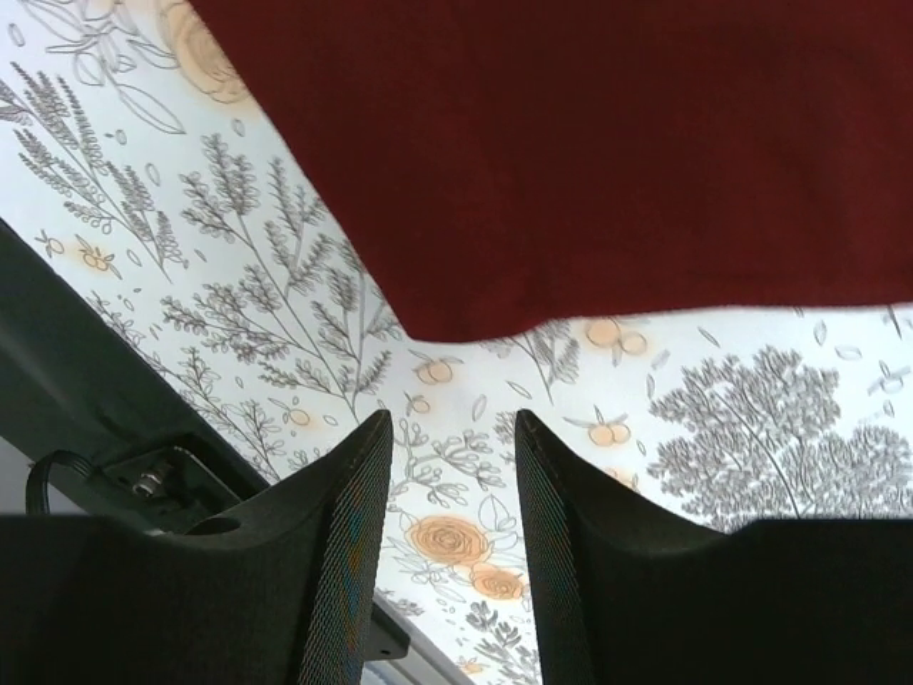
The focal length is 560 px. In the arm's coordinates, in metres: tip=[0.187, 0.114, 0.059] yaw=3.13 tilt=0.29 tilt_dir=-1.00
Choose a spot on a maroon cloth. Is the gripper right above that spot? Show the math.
Maroon cloth: at (524, 163)
Going straight down, the gripper lands at: (476, 323)
Error right in the picture ≈ 0.011 m
Error up in the picture ≈ 0.054 m
Picture right, in the arm's axes = (cos(yaw), sin(yaw)) = (cos(3.13), sin(3.13)) = (-1.000, 0.012)
Picture up, in the arm's axes = (-sin(yaw), cos(yaw)) = (-0.012, -1.000)
Move = error right × picture right + error up × picture up = 0.011 × (-1.000, 0.012) + 0.054 × (-0.012, -1.000) = (-0.012, -0.054) m
Goal = tip + move = (0.187, 0.114) + (-0.012, -0.054) = (0.175, 0.060) m
Length of the move = √((-0.012)² + (-0.054)²) = 0.055 m
Lined up (within 0.02 m)? 0.055 ≥ 0.02, so no
